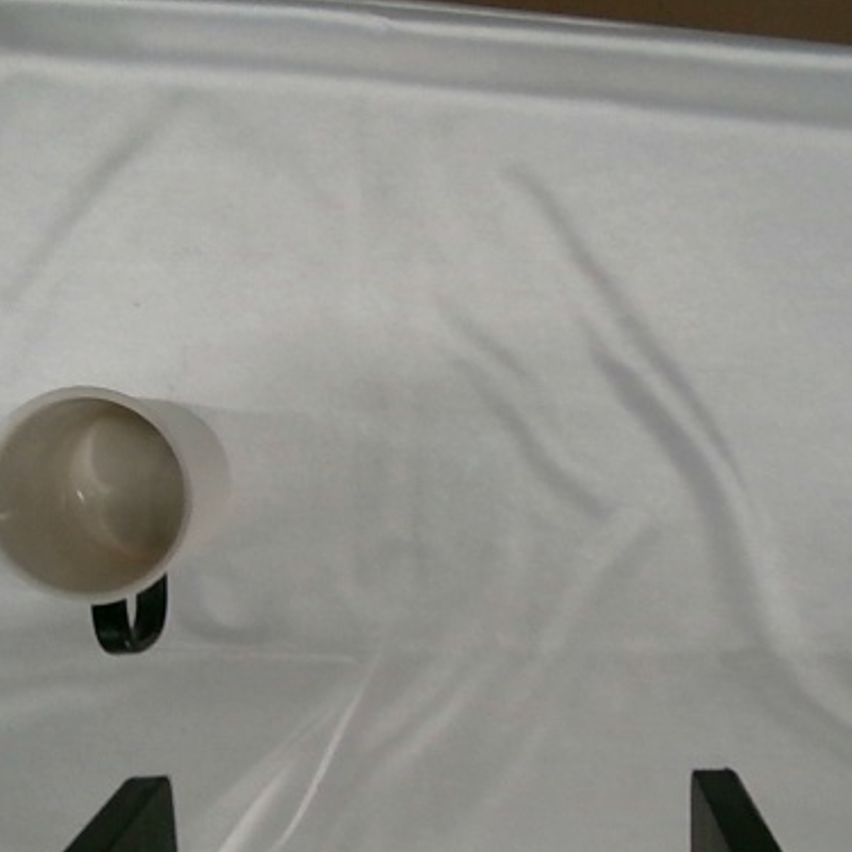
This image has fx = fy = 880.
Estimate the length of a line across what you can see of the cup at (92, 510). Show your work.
Actual span: about 10.1 cm
Edge pixels: (50, 590), (152, 400)
Span in the image = sqrt((152 - 50)^2 + (590 - 400)^2) = 216 px
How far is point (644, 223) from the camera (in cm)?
46.9
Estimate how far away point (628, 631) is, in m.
0.48
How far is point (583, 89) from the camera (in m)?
0.46
